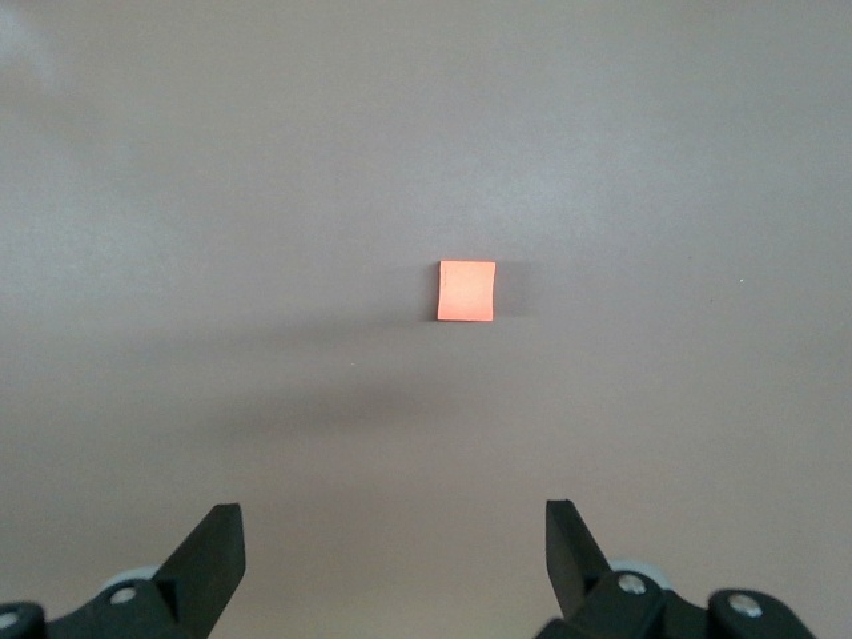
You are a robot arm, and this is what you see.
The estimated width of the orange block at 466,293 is 6 centimetres.
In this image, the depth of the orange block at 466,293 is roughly 55 centimetres.
